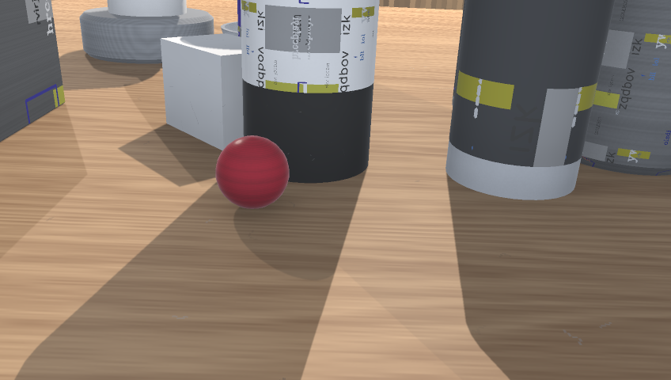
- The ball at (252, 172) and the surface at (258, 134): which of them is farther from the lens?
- the surface at (258, 134)
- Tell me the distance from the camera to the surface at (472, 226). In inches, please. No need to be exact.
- 9 inches
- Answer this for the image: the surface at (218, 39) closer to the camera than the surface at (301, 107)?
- no
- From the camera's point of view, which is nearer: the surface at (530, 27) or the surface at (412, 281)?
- the surface at (412, 281)
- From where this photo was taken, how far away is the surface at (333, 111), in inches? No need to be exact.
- 10 inches
